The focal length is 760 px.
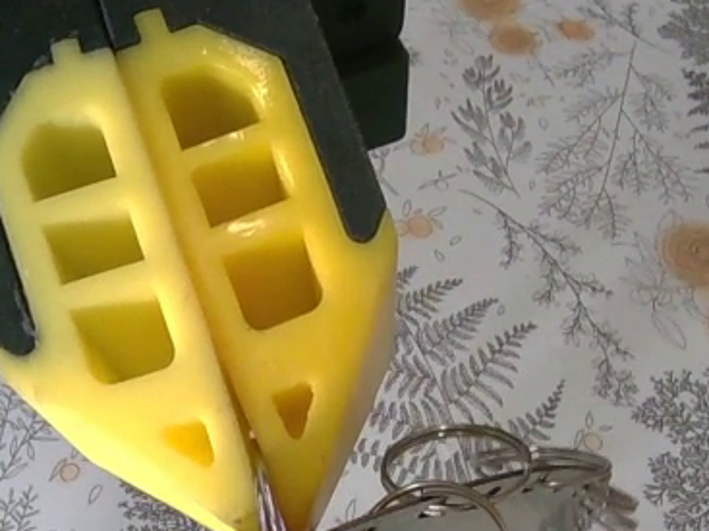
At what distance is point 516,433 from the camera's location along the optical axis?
0.985 feet

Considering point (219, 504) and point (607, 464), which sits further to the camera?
point (607, 464)

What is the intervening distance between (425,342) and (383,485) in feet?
0.23

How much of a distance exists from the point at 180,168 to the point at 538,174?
323 millimetres

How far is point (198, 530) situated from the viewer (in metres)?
0.27

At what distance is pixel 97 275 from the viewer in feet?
0.29

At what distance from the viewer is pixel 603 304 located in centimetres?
34.2

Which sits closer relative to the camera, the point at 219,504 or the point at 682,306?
the point at 219,504

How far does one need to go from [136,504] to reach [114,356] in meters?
0.21

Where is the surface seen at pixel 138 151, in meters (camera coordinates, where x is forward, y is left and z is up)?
(0.090, 0.026, 0.014)

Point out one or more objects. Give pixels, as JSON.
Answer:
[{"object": "keyring", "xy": [271, 524]}]

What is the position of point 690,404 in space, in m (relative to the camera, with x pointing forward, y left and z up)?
(0.312, -0.133, -0.056)

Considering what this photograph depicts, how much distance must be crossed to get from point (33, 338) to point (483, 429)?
233mm

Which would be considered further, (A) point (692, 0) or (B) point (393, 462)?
(A) point (692, 0)

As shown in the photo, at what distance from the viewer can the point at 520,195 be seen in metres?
0.38

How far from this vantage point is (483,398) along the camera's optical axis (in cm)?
31.0

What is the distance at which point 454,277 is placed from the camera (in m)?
0.35

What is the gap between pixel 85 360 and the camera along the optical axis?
85 millimetres
